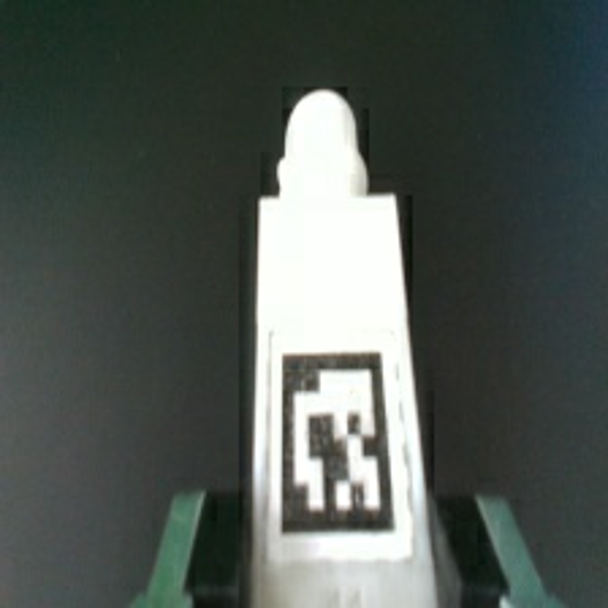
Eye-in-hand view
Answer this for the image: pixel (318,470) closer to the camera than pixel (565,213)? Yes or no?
Yes

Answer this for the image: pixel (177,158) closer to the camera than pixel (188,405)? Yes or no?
No

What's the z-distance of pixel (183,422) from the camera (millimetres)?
111

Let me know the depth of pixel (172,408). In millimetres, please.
112

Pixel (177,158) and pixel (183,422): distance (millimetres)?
54

